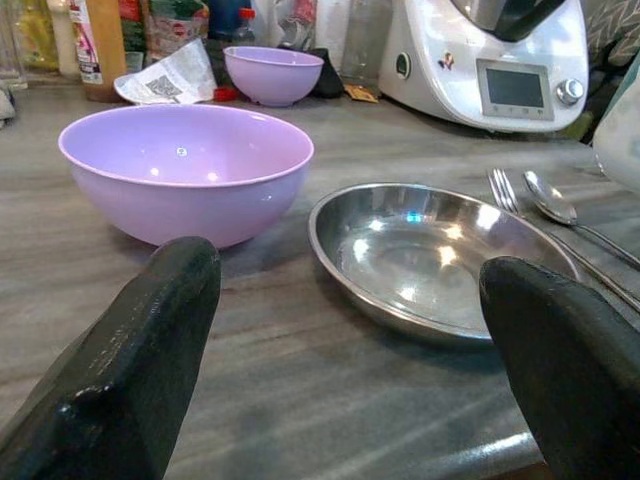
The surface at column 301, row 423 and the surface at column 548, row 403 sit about 11.5 centimetres from each other.
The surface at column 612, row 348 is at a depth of 6.2 centimetres.
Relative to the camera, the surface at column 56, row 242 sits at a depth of 25.0 centimetres.
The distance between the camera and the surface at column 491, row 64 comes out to 57.3 centimetres.
